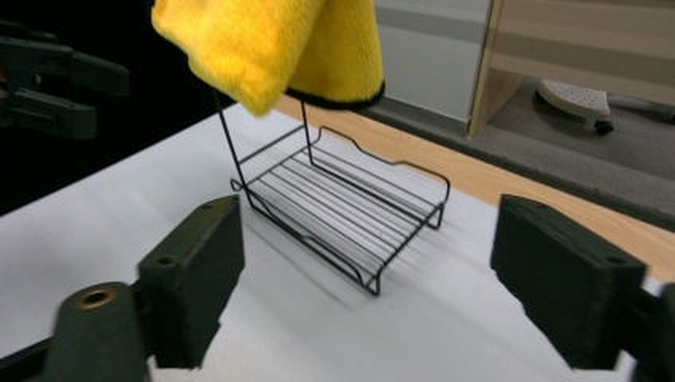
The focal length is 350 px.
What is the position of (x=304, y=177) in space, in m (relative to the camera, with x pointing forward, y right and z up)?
(0.460, -0.042, 0.018)

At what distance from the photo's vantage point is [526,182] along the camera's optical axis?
1.464ft

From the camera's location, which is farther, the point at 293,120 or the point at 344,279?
the point at 293,120

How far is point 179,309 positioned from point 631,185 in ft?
5.33

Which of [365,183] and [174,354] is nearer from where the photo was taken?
[174,354]

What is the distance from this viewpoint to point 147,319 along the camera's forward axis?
0.07m

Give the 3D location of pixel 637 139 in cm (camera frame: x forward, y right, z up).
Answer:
(144.1, 126.3, 21.7)

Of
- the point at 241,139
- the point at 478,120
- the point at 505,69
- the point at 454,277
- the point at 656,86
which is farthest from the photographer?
the point at 478,120

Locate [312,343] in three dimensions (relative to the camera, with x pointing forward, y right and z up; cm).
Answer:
(29.4, -2.0, -13.0)

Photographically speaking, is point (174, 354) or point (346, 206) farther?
point (346, 206)

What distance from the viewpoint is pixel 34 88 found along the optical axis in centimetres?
26.2

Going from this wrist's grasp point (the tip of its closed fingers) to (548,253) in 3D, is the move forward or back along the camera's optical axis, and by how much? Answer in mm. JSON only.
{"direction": "back", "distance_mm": 36}

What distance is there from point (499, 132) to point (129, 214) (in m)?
1.54

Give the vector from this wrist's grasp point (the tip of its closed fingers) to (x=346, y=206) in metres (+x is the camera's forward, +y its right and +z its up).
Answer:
(0.302, 0.002, -0.012)

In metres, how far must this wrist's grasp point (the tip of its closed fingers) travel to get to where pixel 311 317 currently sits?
0.23

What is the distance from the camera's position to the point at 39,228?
424 mm

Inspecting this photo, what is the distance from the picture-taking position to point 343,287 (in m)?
0.33

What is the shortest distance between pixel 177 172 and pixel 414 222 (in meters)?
0.34

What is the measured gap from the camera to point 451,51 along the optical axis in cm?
138.4

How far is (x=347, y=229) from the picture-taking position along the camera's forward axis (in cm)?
38.6

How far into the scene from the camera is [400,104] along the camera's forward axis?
5.529 ft

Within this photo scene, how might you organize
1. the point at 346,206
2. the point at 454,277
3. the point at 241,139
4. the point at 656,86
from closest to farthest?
the point at 454,277 → the point at 346,206 → the point at 241,139 → the point at 656,86

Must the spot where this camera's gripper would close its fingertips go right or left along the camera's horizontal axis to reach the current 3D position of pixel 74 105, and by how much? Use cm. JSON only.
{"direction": "left", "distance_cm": 18.0}

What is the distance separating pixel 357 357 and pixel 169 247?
0.25 metres

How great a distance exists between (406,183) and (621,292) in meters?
0.37

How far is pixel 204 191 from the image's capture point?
0.46 meters

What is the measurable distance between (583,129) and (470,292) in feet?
5.22
